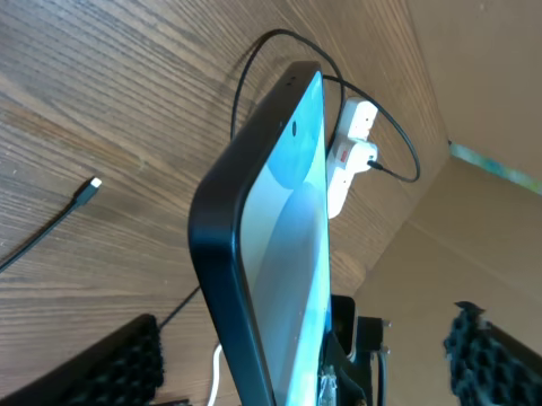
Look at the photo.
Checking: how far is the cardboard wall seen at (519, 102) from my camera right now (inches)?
around 22.7 in
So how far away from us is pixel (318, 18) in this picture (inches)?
around 17.3 in
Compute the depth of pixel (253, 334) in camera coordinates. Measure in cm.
around 6.4 cm
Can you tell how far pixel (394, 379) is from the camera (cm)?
around 86.8 cm
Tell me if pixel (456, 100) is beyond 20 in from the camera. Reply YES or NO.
YES
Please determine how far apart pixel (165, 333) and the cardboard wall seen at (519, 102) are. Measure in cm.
around 66.7 cm
